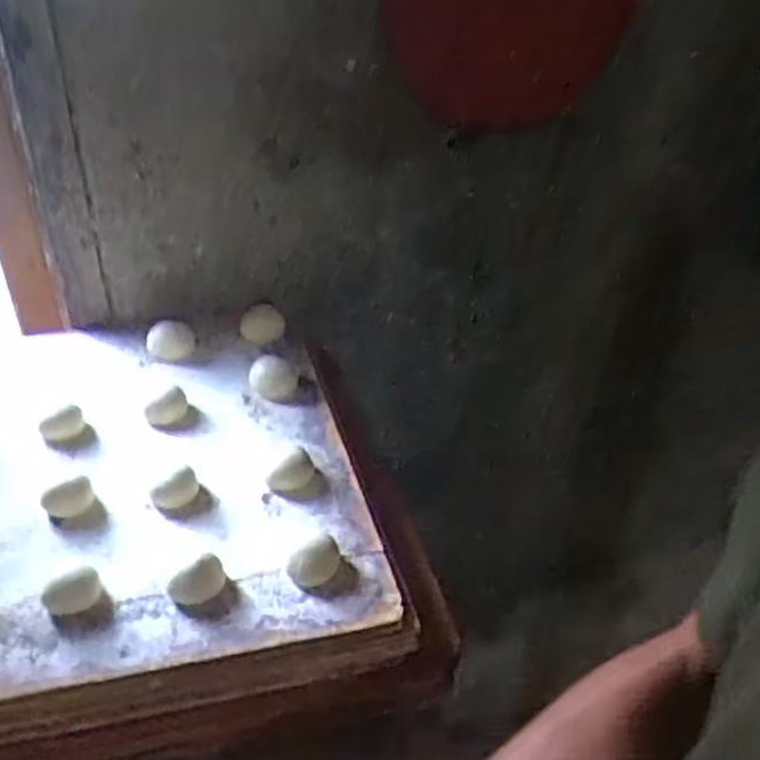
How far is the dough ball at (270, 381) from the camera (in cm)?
75.3
